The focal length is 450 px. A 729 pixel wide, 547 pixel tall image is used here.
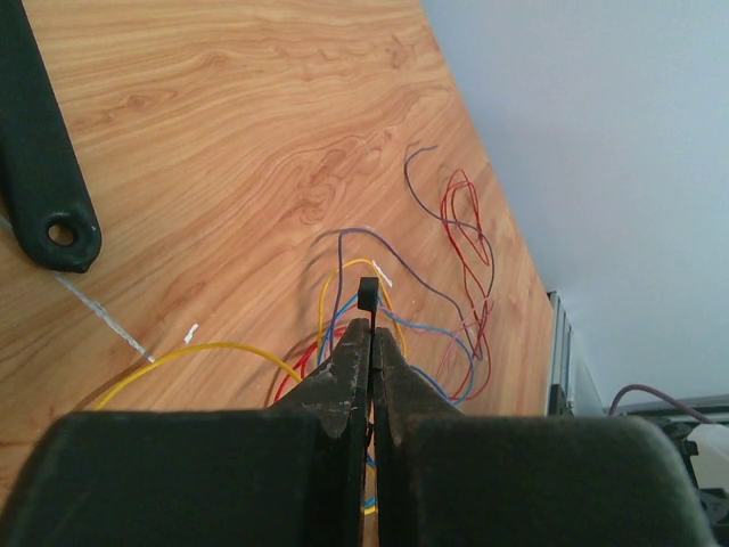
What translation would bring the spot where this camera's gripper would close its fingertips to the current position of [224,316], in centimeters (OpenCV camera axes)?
(-6.4, -0.2, 4.6)

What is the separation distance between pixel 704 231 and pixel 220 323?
69.9 centimetres

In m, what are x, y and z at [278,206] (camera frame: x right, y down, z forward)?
(-0.051, -0.038, 0.242)

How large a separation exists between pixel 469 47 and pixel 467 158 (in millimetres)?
194

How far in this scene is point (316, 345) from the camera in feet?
0.775

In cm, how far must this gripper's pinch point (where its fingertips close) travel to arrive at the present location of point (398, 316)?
16.6

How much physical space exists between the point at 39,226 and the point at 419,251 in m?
0.271

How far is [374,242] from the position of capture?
313 mm

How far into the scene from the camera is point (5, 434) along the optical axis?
0.407 feet

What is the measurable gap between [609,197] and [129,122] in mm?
653

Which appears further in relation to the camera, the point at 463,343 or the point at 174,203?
the point at 463,343

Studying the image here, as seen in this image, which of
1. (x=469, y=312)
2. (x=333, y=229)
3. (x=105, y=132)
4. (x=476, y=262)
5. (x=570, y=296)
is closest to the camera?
(x=105, y=132)

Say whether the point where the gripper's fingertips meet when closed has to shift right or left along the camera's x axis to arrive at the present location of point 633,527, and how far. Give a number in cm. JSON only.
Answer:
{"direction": "right", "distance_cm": 1.8}

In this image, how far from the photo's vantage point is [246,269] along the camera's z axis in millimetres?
212

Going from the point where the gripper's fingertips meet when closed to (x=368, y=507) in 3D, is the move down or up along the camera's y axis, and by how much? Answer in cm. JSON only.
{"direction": "down", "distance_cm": 3.9}

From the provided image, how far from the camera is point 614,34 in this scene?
0.553 meters

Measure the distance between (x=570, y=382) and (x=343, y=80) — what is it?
0.551m

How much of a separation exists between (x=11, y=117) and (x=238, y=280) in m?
0.100

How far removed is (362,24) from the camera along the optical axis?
394 mm

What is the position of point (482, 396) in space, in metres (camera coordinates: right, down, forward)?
(0.099, 0.105, 0.396)

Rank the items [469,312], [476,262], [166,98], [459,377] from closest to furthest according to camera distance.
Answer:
[166,98] < [459,377] < [469,312] < [476,262]

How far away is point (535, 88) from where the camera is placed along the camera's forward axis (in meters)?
0.613

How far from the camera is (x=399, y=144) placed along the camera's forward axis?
390mm

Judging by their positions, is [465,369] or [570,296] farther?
[570,296]

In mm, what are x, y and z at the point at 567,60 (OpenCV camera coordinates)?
(260, -287, 584)

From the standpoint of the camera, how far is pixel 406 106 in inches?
16.71
